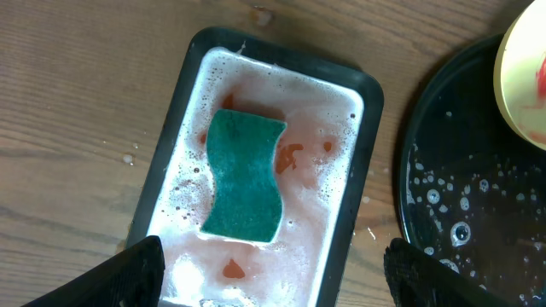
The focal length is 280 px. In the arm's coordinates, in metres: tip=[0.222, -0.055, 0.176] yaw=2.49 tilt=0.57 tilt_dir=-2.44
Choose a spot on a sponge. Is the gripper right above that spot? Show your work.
Sponge: at (245, 177)
Spot straight below the gripper: (248, 206)
Gap right in the image ≈ -0.004 m
Gap up in the image ≈ 0.027 m
Image right, in the arm's axes = (cos(yaw), sin(yaw)) = (cos(2.49), sin(2.49)) = (-0.795, 0.606)
Image up, in the arm's axes = (-sin(yaw), cos(yaw)) = (-0.606, -0.795)
Move = gap right × image right + gap up × image up = -0.004 × (-0.795, 0.606) + 0.027 × (-0.606, -0.795) = (-0.013, -0.024) m
Goal = tip + move = (0.222, -0.055) + (-0.013, -0.024) = (0.209, -0.079) m
Length of the move = √((-0.013)² + (-0.024)²) = 0.027 m
Lined up (within 0.02 m)? 0.027 ≥ 0.02, so no
